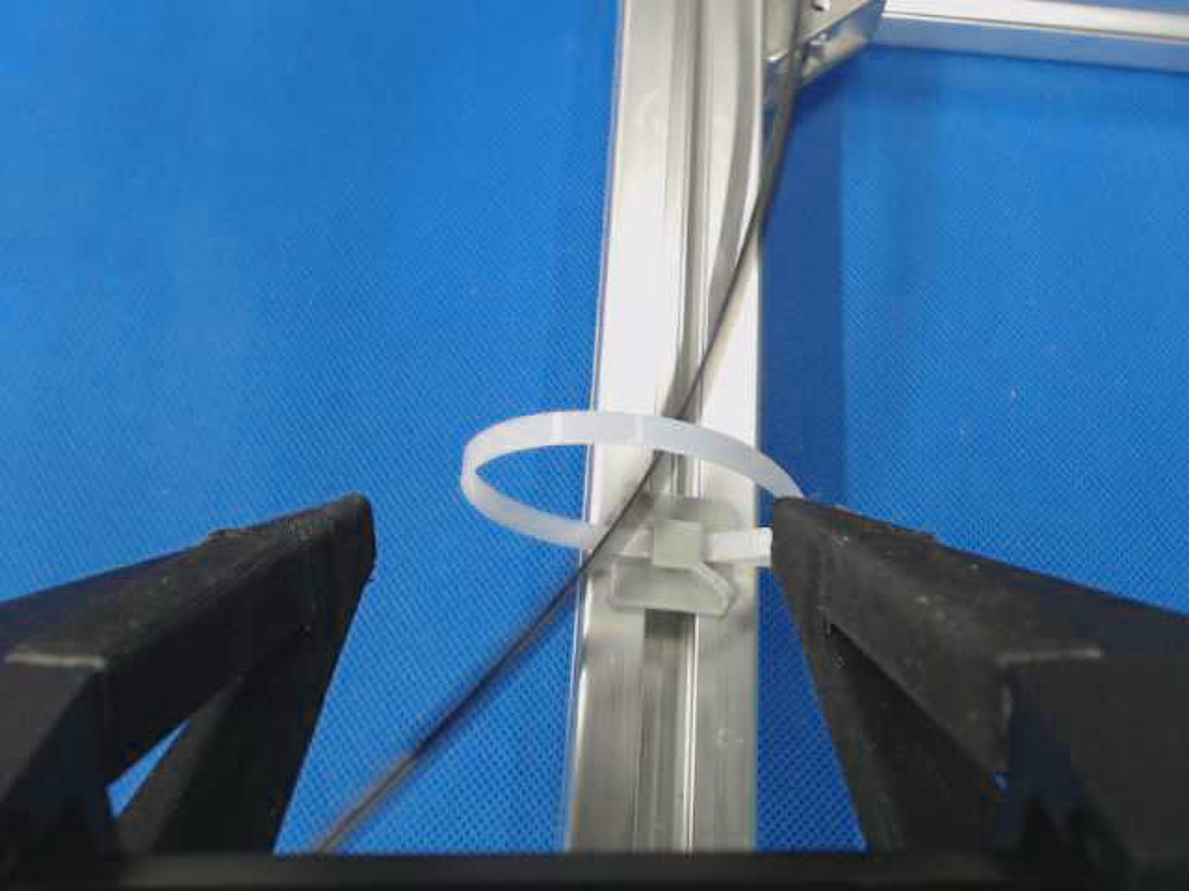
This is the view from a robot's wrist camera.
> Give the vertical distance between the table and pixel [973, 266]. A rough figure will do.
0 in
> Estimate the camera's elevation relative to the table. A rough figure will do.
8 in
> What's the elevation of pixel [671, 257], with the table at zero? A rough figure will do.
1 in
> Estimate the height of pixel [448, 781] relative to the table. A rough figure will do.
0 in
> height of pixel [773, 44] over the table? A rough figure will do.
1 in
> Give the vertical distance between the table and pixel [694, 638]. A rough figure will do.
1 in
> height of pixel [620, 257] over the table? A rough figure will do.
1 in
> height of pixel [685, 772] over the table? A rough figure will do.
1 in
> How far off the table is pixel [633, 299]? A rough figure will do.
1 in
